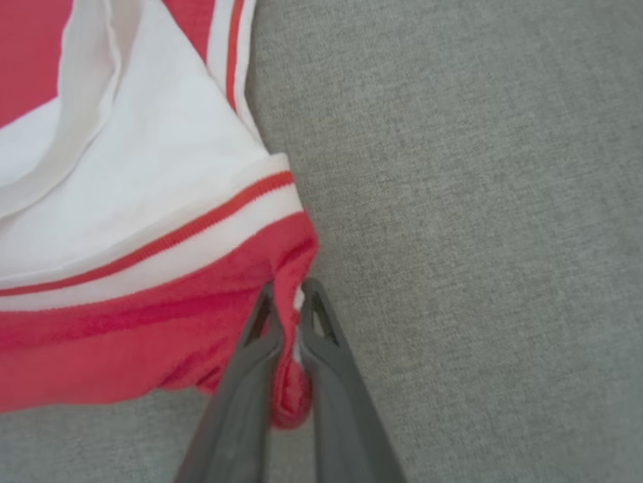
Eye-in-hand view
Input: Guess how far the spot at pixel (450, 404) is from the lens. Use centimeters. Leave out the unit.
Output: 11.2
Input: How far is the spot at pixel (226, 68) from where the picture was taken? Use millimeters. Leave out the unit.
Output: 142
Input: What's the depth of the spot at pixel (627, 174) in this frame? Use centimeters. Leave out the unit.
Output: 12.8
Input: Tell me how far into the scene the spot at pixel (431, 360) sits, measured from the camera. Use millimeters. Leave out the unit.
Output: 115
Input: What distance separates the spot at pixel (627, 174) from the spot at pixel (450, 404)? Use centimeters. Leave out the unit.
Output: 9.7
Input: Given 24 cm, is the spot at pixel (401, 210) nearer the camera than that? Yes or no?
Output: yes
